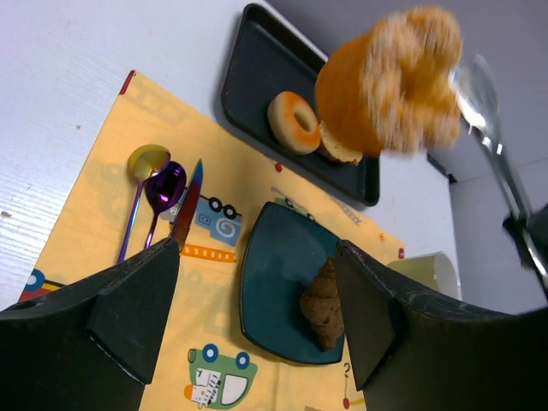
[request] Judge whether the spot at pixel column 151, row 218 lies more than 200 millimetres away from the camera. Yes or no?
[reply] Yes
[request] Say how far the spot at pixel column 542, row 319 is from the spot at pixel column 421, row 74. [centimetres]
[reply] About 26.1 centimetres
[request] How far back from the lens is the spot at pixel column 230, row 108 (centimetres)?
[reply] About 46.2 centimetres
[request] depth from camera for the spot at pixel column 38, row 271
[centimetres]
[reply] About 27.6 centimetres
